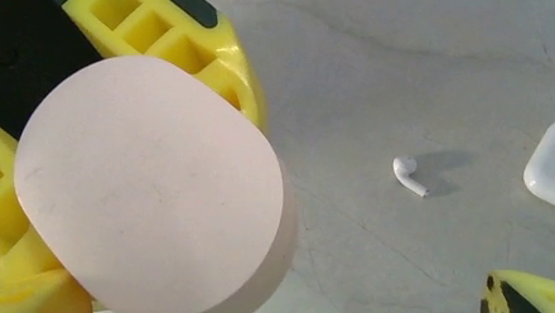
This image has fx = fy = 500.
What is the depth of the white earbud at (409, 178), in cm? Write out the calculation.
Physical size ~ 2.5 cm
Endpoints: (401, 157), (415, 192)
Apparent size = sqrt((415 - 401)**2 + (192 - 157)**2) = 38 px
Depth = focal length * physical size / apparent size = 500 * 2.5 / 38 = 32.9 cm
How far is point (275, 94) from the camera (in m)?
0.417
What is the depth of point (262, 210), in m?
0.081
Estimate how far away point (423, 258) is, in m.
0.313
